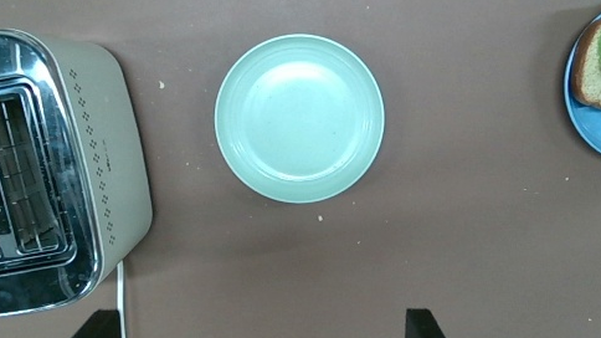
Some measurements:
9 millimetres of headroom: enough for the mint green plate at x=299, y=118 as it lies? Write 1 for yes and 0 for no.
0

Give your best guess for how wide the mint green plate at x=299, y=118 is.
199 millimetres

